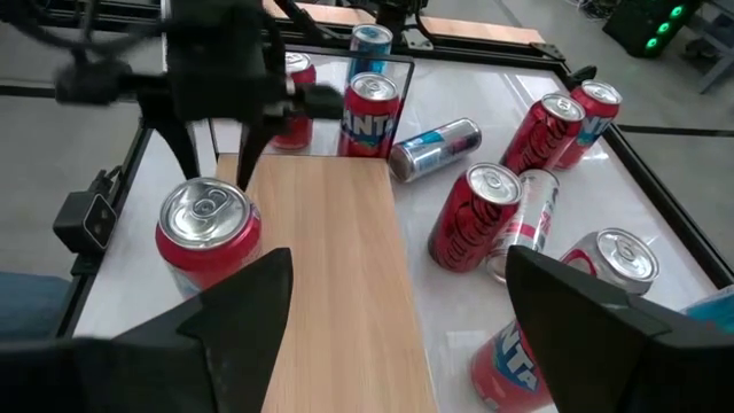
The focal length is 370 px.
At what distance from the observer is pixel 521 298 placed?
0.10 m

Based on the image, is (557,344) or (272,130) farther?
(272,130)

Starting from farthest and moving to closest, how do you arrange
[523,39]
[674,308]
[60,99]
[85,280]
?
[523,39] > [674,308] > [85,280] > [60,99]

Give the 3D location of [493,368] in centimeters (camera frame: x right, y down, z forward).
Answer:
(10.6, 13.6, 30.9)

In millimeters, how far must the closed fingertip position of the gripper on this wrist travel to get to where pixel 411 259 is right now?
324

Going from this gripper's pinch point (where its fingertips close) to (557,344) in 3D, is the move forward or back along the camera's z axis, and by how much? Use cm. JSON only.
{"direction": "back", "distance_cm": 2.4}

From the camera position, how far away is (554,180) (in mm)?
473

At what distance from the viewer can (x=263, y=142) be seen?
0.931 feet

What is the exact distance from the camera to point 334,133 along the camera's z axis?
0.55m

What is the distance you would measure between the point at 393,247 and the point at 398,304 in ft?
0.21

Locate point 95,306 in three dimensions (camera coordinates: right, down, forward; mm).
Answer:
(-247, 94, 341)

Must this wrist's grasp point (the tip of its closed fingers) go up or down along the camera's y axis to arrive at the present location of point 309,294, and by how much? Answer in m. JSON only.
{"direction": "down", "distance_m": 0.060}

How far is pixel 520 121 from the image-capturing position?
25.39 inches

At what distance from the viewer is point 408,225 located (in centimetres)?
45.8

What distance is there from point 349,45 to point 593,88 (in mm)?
428

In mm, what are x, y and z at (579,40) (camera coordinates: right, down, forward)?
(1815, -1390, 3144)

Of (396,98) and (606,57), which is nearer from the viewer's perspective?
(396,98)

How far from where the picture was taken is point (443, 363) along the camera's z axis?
355 mm

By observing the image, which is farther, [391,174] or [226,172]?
[391,174]

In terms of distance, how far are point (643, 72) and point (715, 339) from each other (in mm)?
3736

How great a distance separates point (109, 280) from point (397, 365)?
0.934 ft

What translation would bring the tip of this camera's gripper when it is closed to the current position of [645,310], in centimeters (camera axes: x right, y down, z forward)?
(4.3, 0.2, -3.9)

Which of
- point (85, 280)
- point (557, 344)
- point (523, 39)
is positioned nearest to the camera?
point (557, 344)

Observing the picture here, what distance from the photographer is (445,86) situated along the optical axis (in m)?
0.68

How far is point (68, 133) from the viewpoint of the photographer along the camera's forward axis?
63.76 inches

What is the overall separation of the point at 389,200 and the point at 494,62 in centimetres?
50.5

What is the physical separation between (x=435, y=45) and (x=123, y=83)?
0.67 meters
